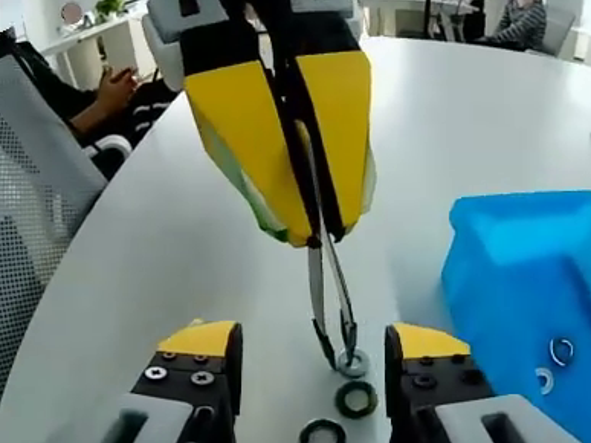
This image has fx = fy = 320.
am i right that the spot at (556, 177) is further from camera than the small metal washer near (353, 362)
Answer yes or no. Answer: yes
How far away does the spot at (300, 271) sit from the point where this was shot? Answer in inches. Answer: 7.3 in
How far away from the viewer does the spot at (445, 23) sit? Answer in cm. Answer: 173.7 cm
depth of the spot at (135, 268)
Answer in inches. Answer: 7.5 in
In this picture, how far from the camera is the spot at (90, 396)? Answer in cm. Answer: 12.6 cm
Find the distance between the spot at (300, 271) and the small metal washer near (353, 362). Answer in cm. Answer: 6.3 cm
